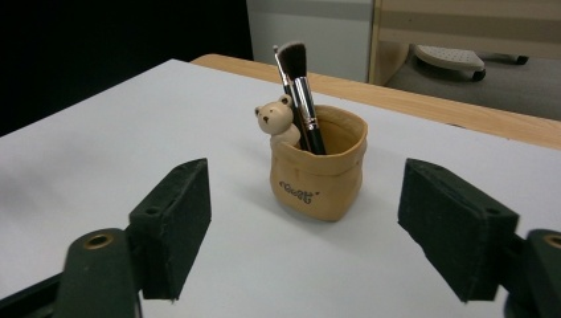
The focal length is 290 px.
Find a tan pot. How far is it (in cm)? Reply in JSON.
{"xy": [316, 182], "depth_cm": 22.1}
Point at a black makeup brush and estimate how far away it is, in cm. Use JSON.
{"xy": [293, 49], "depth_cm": 24.1}
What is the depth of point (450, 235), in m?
0.077
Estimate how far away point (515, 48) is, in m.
1.124
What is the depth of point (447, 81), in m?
1.627
